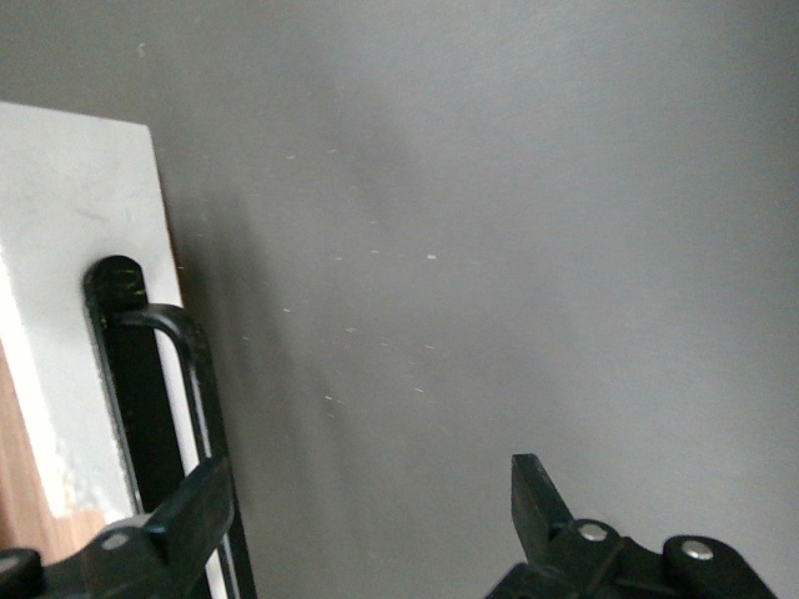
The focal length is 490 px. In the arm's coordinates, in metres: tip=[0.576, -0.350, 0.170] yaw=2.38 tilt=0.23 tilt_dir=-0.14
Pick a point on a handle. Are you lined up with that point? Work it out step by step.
Handle: pixel (137, 362)
Where the gripper would land: (437, 337)
Gap right in the picture ≈ -0.102 m
Gap up in the picture ≈ 0.033 m, after correcting for the viewing angle (in raw pixels, the point is below the landing spot)
Picture right, in the arm's axes = (cos(yaw), sin(yaw)) = (cos(2.38), sin(2.38)) = (-0.724, 0.690)
Picture up, in the arm's axes = (-sin(yaw), cos(yaw)) = (-0.690, -0.724)
Move = gap right × picture right + gap up × picture up = -0.102 × (-0.724, 0.690) + 0.033 × (-0.690, -0.724) = (0.051, -0.094) m
Goal = tip + move = (0.576, -0.350) + (0.051, -0.094) = (0.627, -0.444) m
Length of the move = √(0.051² + (-0.094)²) = 0.107 m
Lined up (within 0.02 m)? 0.107 ≥ 0.02, so no
